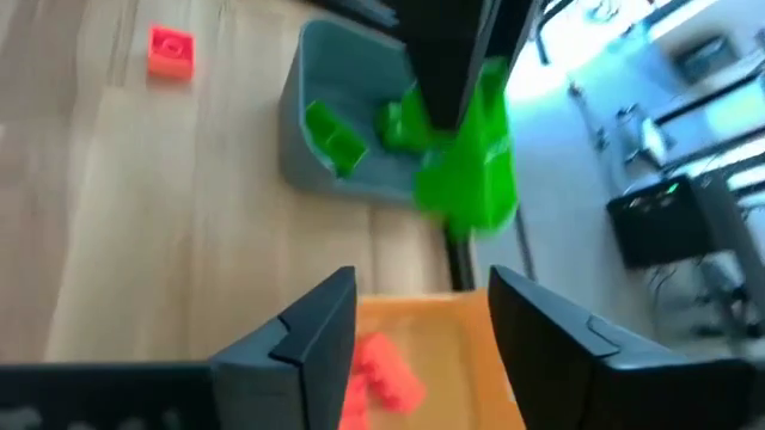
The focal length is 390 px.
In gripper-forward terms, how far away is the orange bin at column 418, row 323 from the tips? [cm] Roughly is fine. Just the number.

21

